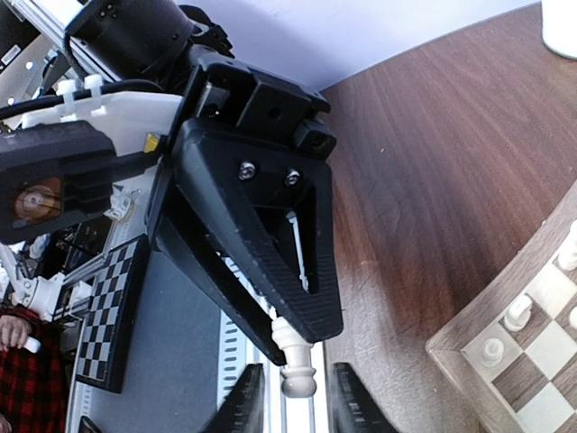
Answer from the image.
Along the line the hand is pointing, how far ahead of the fingertips does the square wooden chessboard at (526, 394) lie?
Roughly 1.3 cm
What horizontal-and-vertical displacement aligns the gripper with the square wooden chessboard at (526, 394)?
Right 14.9 cm; down 7.3 cm
